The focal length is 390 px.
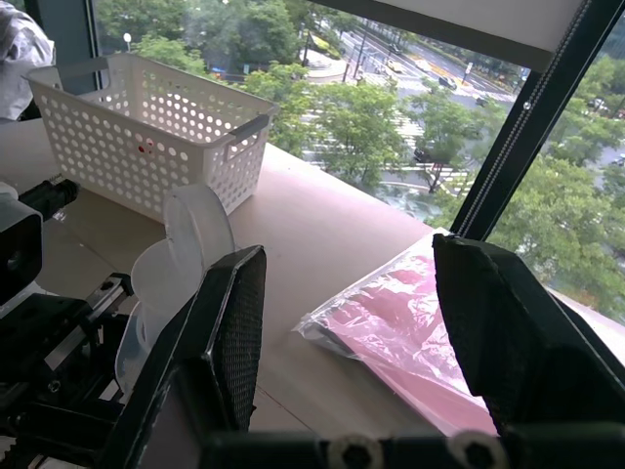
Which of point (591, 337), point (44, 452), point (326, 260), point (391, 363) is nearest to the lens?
point (591, 337)

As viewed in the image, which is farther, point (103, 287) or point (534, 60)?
point (534, 60)

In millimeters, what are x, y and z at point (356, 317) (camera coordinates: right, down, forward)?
(51, 89, 420)

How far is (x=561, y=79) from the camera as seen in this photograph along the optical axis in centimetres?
52.6

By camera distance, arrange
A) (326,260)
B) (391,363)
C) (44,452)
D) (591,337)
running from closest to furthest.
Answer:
(591,337)
(44,452)
(391,363)
(326,260)

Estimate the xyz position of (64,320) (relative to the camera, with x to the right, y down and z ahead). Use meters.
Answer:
(-0.112, 0.039, 0.172)

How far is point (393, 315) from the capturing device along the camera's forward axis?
438 millimetres

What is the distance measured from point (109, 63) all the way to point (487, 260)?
22.67 inches

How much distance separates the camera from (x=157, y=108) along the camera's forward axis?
1.907ft

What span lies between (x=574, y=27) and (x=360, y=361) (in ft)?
1.637

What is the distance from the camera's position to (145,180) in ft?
1.499

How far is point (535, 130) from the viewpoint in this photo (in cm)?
57.8

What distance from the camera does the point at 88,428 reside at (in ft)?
0.515

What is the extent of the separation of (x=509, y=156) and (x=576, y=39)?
0.182 m

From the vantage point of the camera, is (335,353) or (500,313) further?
(335,353)

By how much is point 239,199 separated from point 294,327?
20.4 cm

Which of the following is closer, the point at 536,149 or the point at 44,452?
the point at 44,452

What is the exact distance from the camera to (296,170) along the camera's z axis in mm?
693

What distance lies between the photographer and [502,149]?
626mm

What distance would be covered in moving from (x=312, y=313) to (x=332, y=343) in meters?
0.047

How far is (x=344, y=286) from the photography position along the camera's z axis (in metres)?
0.472

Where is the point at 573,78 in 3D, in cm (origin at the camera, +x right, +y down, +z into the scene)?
(36.3, -21.7, 51.9)

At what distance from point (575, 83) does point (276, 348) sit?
536 mm
